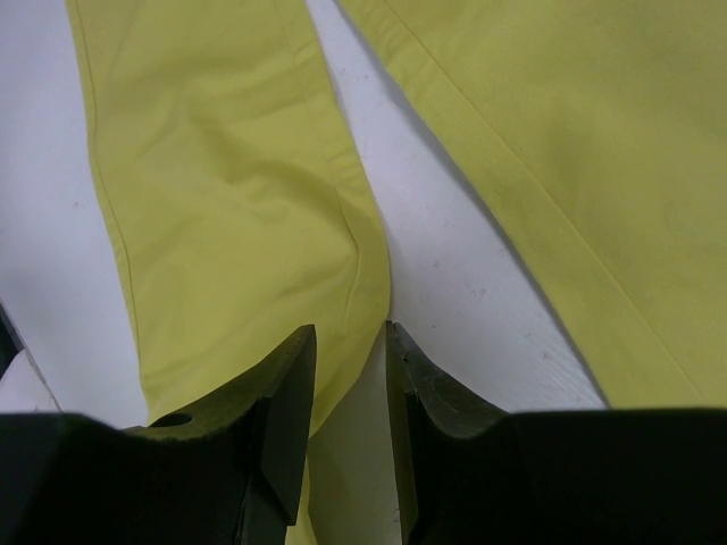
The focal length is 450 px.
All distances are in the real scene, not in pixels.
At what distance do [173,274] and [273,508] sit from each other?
0.684 ft

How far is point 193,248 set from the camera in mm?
256

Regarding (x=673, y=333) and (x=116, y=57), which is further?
(x=116, y=57)

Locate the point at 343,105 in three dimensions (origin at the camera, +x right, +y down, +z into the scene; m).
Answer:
(-0.011, -0.083, 0.219)

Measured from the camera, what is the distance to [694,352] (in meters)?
0.146

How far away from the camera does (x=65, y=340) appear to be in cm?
31.5

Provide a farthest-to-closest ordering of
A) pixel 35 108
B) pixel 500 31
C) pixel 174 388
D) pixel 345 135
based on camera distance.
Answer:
pixel 35 108
pixel 174 388
pixel 345 135
pixel 500 31

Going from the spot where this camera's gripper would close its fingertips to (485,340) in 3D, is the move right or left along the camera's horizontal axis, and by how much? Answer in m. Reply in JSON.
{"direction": "right", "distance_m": 0.054}

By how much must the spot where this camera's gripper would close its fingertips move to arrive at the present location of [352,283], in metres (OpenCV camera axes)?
(-0.001, -0.016, 0.053)

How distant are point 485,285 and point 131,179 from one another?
0.233 m

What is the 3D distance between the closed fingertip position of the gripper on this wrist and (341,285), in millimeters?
59

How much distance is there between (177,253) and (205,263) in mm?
24

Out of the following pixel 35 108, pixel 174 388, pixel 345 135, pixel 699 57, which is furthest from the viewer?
pixel 35 108

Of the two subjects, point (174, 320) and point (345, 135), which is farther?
point (174, 320)

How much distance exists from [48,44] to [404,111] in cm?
31.9

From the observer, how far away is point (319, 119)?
221mm

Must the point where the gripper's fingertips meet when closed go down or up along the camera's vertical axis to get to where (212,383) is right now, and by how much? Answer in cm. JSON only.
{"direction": "down", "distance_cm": 3.6}

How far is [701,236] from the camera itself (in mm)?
146

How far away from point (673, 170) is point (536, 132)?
0.047 meters

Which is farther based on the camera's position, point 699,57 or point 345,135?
point 345,135

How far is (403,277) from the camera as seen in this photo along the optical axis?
7.86 inches

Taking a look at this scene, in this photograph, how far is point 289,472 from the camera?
0.099 metres

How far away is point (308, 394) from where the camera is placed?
0.130 m

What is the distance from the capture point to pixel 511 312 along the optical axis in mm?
178

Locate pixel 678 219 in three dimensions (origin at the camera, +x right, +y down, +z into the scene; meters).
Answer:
(0.105, -0.019, 0.148)

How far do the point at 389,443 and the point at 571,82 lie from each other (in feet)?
0.531

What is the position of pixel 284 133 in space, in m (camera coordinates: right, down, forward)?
(-0.042, -0.073, 0.229)
